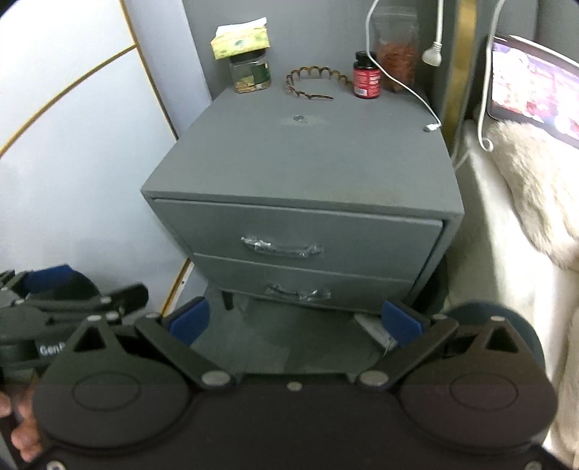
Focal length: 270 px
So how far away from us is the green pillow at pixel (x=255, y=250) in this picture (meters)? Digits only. no green pillow in this image
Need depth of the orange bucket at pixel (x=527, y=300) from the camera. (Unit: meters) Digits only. not found
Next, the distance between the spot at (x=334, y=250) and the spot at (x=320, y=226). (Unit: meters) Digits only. 0.055
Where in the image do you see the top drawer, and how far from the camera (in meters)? (x=300, y=235), 0.376 m
